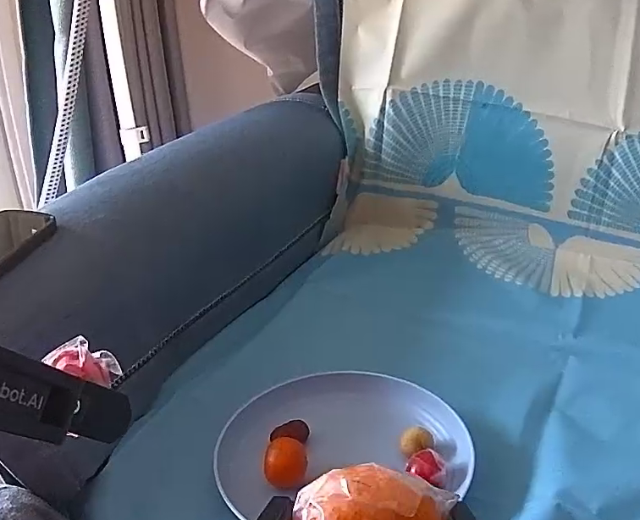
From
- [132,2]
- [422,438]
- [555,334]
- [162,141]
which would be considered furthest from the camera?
[162,141]

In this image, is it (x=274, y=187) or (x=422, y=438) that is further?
(x=274, y=187)

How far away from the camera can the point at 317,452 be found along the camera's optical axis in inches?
19.32

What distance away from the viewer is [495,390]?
21.85 inches

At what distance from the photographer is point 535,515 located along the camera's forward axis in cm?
40.2

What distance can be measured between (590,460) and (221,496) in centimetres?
29.5

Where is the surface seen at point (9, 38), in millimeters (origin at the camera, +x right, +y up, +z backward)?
(-607, 454, -1089)

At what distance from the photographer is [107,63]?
3.475ft

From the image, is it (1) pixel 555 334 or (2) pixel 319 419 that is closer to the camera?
(2) pixel 319 419

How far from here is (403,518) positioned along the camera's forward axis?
0.116 metres

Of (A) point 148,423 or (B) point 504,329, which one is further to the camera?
(B) point 504,329

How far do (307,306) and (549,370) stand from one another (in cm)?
26.8

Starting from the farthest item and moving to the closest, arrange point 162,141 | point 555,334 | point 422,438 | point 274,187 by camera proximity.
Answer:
point 162,141 > point 274,187 > point 555,334 > point 422,438

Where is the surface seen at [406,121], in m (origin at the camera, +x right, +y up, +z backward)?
(0.115, 0.191, -0.849)

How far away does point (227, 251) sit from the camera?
0.672 metres

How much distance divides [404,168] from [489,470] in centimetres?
49.6

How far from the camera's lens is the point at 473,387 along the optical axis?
0.564 m

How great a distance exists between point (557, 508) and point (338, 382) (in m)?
0.219

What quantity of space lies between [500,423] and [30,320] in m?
0.400

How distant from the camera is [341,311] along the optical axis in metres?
0.685

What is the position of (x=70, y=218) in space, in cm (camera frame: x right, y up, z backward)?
(-23.2, 4.4, -56.2)

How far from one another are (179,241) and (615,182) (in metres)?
0.538

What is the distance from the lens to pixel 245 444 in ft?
1.609
